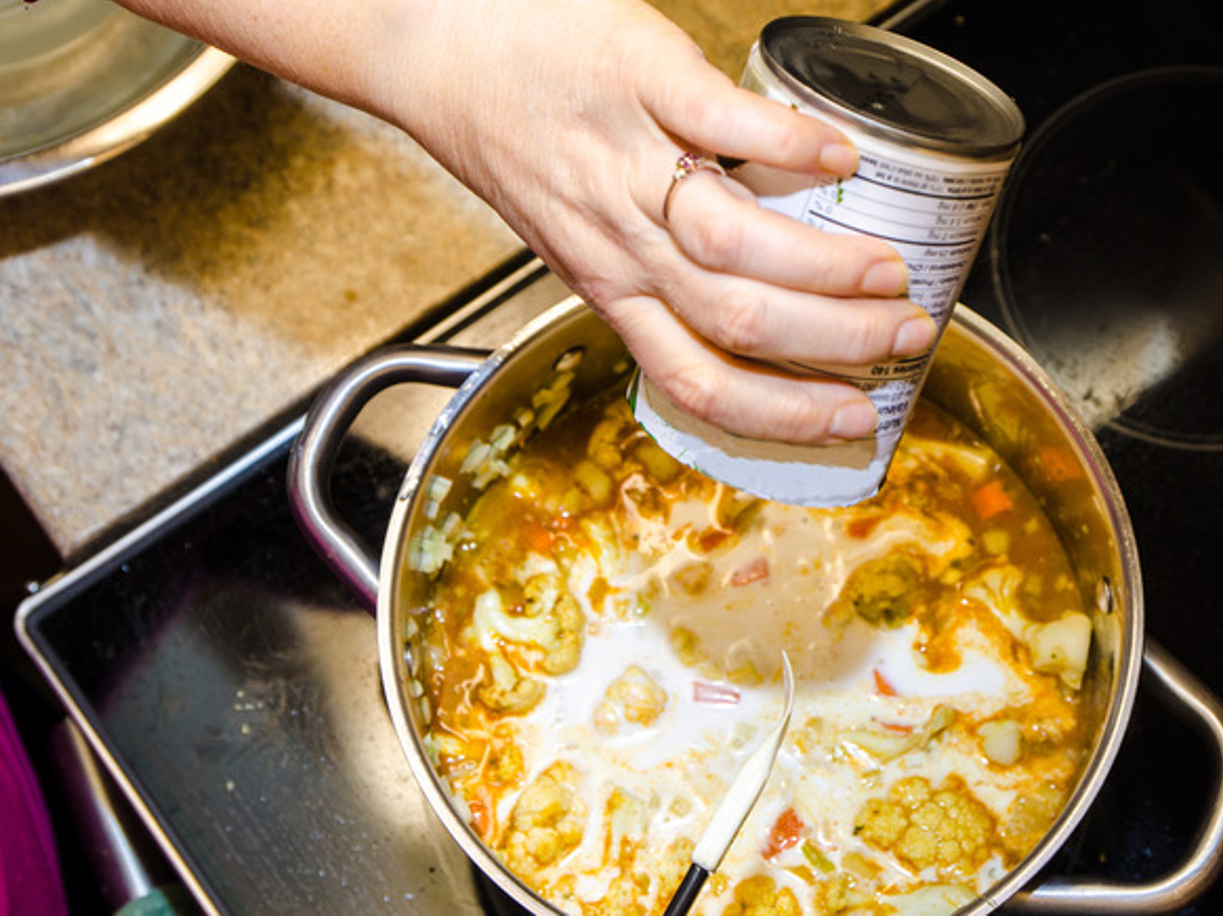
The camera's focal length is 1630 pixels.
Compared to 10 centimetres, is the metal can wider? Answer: no
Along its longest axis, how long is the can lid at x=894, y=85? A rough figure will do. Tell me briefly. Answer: Probably 7 centimetres.
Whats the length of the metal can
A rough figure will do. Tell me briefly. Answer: close to 12 centimetres
